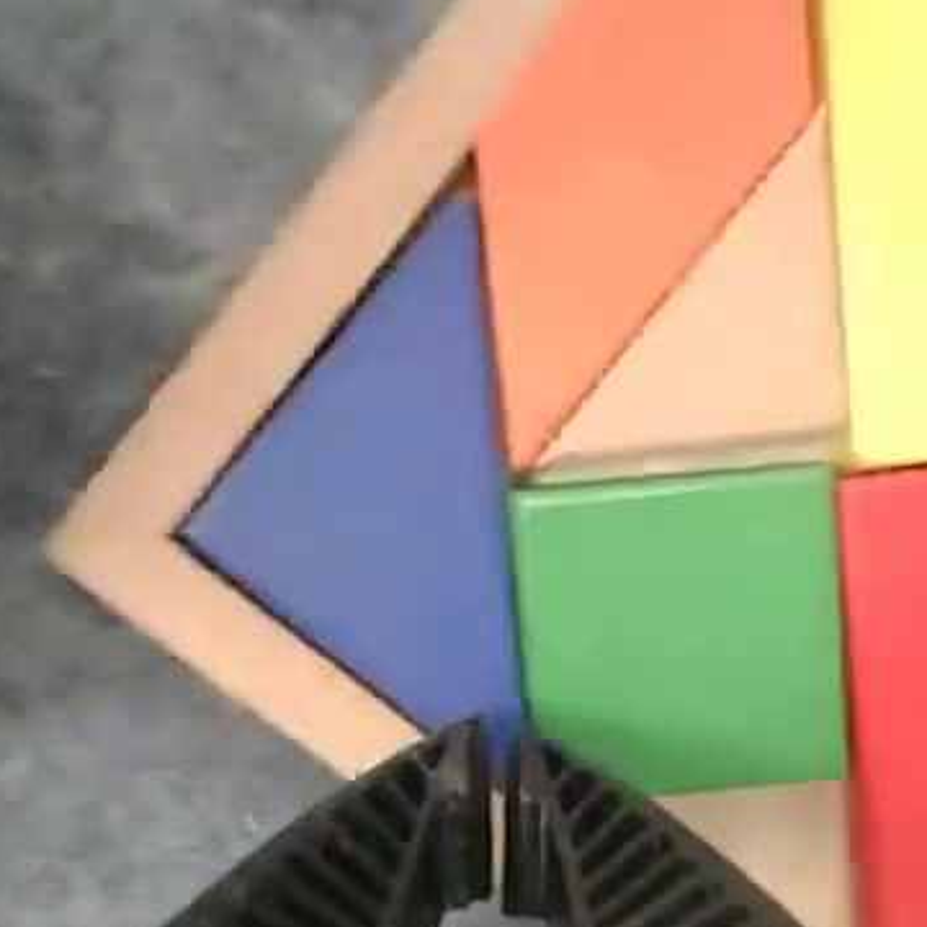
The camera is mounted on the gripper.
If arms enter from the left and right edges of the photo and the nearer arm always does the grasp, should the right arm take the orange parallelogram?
yes

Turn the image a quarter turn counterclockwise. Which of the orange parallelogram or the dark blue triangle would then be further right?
the dark blue triangle

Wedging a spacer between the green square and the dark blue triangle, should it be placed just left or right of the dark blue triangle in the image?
right

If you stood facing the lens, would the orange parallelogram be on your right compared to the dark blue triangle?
no

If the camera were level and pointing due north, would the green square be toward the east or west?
east

